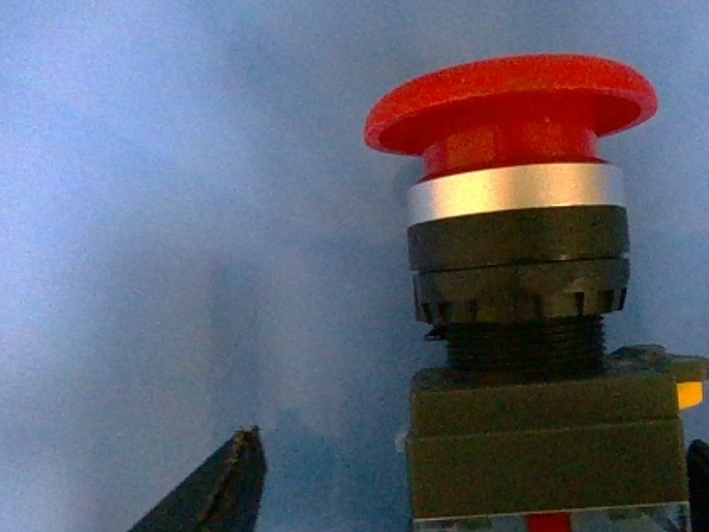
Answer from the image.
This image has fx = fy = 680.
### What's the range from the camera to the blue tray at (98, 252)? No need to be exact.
Approximately 12 cm.

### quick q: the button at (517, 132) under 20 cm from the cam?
Yes.

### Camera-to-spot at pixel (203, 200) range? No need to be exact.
Roughly 12 cm from the viewpoint.

